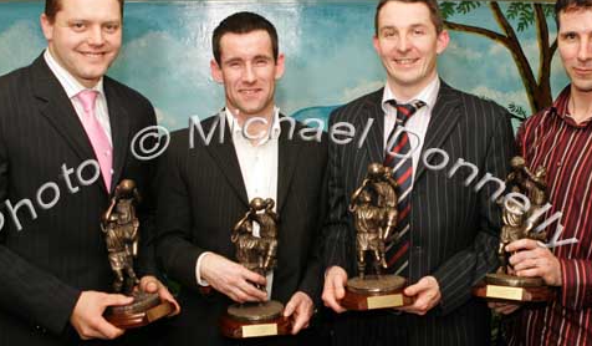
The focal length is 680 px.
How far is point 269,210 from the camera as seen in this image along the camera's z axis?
2329 millimetres

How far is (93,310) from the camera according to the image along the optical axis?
218 cm

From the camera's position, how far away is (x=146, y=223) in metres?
2.68

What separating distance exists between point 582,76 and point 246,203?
4.15ft

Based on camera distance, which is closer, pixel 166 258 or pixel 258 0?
pixel 166 258

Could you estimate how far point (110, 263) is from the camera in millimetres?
2397

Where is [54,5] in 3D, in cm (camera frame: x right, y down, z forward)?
(-84, -58, 238)

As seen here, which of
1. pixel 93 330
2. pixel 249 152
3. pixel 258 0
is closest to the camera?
pixel 93 330

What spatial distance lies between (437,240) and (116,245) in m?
1.10

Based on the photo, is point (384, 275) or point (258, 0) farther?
point (258, 0)

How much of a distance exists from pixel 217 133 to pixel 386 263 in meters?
0.79

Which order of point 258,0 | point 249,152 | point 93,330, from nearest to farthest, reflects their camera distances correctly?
point 93,330 → point 249,152 → point 258,0

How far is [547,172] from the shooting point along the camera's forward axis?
2.42 meters

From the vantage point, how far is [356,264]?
2.53 metres

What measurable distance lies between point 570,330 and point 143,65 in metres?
2.40

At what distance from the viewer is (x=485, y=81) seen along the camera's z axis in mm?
3621

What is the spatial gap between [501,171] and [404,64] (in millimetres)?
524

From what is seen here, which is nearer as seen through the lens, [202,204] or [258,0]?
[202,204]

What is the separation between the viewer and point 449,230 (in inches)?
94.4

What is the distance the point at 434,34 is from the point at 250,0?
4.28 ft

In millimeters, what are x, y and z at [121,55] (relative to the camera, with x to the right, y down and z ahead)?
(-902, -607, 3539)

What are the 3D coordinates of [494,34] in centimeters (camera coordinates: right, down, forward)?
(106, -74, 358)

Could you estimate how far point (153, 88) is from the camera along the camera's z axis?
11.7ft
